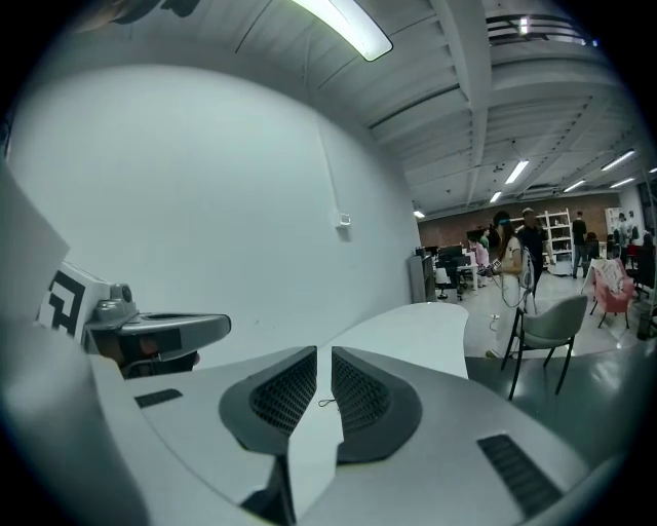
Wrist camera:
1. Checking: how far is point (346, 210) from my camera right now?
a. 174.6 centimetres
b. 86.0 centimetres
b.
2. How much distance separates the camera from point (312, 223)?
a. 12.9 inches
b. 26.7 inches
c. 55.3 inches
b.
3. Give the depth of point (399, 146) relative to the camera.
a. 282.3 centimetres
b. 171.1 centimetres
b.
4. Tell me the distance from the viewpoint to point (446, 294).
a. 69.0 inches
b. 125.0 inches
a.
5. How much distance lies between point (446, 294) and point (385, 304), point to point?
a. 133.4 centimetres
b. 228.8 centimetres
a.
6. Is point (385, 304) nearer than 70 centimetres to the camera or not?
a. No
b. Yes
a.
